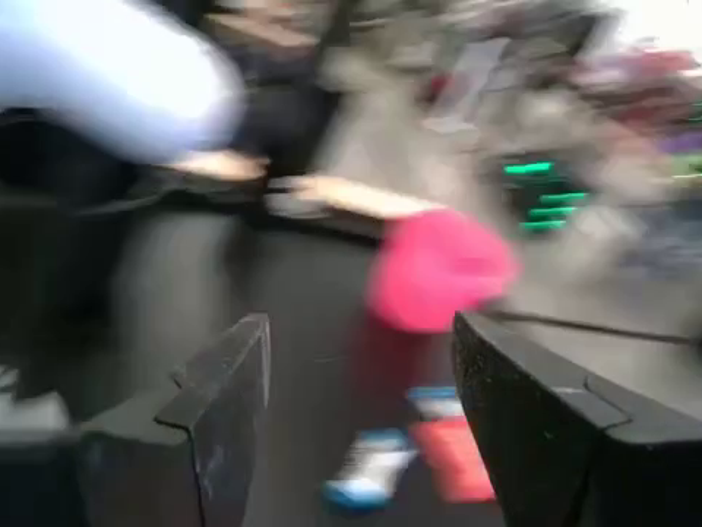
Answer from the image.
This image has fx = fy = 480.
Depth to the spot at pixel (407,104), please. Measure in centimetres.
468.8 cm
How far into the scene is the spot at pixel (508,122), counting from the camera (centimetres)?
427.5 cm
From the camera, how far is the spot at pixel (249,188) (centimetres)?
68.4 cm
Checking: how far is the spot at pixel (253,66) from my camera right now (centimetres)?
39.2 cm
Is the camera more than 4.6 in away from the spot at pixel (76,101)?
yep
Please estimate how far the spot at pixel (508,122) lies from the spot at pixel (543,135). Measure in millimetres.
462 mm
